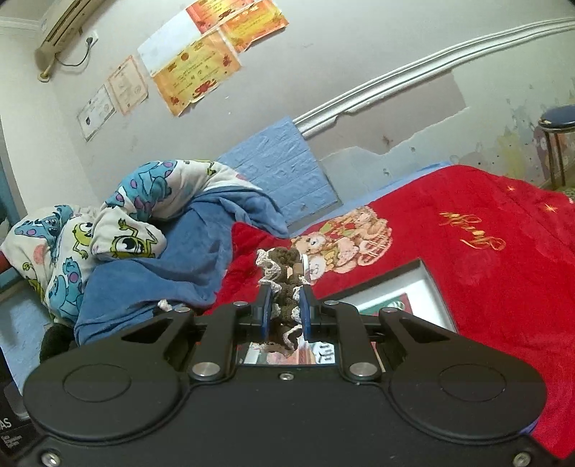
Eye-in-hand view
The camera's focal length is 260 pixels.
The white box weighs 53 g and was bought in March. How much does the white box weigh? 53 g
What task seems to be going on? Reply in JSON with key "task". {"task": "moving a soft brown and cream item over a white box with a gripper"}
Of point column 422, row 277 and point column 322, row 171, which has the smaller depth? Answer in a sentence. Point column 422, row 277 is closer to the camera.
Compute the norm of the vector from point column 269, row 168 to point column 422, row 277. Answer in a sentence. I get 80.8 centimeters.
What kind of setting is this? a room with a bed
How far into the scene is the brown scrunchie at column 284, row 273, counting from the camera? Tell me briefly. About 15.1 centimeters.
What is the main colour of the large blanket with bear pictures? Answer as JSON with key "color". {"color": "red"}
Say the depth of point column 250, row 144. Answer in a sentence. It's 104.1 centimeters away.
